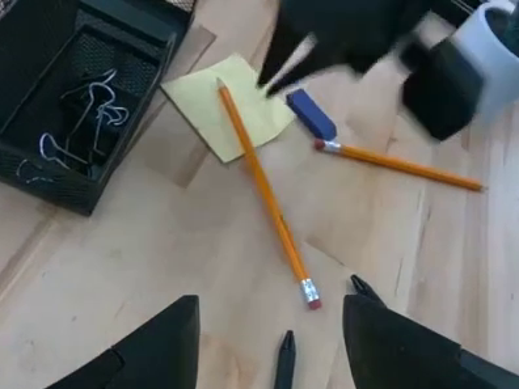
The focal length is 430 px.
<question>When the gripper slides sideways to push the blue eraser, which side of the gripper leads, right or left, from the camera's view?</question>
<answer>Right.</answer>
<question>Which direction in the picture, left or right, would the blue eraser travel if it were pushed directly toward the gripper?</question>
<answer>Left.</answer>
